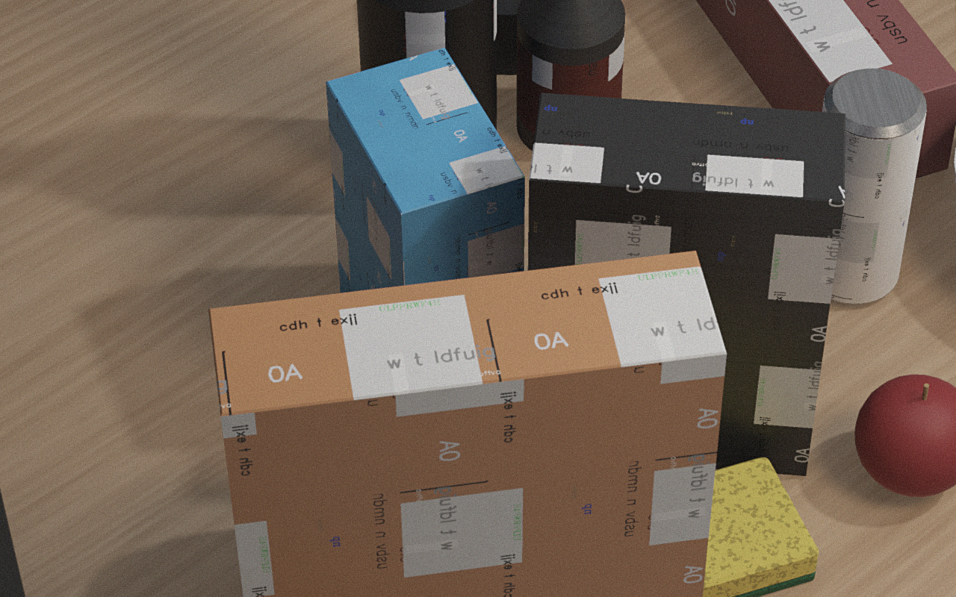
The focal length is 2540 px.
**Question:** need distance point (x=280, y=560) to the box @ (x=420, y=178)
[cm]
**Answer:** The estimated distance from the box @ (x=420, y=178) to point (x=280, y=560) is 26 cm.

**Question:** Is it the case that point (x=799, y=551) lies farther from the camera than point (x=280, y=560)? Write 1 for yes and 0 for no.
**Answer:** 1

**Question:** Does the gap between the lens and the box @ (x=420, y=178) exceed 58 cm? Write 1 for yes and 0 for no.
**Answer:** 1

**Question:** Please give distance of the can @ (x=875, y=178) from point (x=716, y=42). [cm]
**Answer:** The direct distance between the can @ (x=875, y=178) and point (x=716, y=42) works out to 25 cm.

